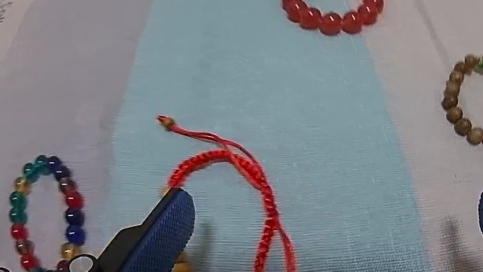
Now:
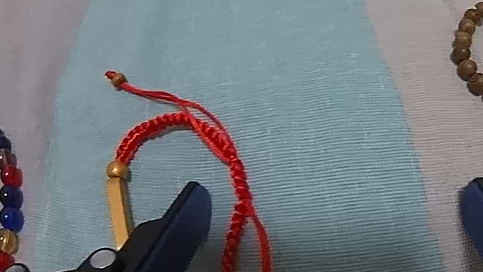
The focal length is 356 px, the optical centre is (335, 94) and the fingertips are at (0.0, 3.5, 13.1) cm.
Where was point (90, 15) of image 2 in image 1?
[137, 62]
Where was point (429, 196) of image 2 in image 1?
[422, 218]
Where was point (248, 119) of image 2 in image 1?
[278, 156]
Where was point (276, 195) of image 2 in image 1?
[301, 214]
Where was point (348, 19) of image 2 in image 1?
[358, 71]
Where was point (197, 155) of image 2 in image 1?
[234, 183]
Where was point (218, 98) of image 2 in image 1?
[254, 139]
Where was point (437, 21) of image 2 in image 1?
[432, 72]
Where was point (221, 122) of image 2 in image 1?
[255, 157]
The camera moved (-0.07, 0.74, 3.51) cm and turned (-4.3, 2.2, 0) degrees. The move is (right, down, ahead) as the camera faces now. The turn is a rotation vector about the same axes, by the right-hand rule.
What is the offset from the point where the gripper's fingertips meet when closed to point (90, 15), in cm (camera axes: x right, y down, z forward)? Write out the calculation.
In image 1: (137, 62)
Lens distortion: too large to triangulate
Depth by eye ≈ 15.3 cm
Right of the camera ≈ -13.0 cm
Down from the camera ≈ -4.2 cm
From the fingertips = (right, down, depth) - fingertips = (-13.0, -4.2, 15.3) - (0.0, 3.5, 13.1) = (-13.0, -7.7, 2.2) cm
Is that point where the fingertips would close? no
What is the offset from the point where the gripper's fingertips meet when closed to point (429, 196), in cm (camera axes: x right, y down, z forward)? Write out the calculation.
In image 1: (422, 218)
Lens distortion: too large to triangulate
Depth by eye ≈ 11.6 cm
Right of the camera ≈ 3.2 cm
Down from the camera ≈ 3.5 cm
From the fingertips = (right, down, depth) - fingertips = (3.2, 3.5, 11.6) - (0.0, 3.5, 13.1) = (3.2, 0.0, -1.5) cm
Is that point where the fingertips would close? maybe
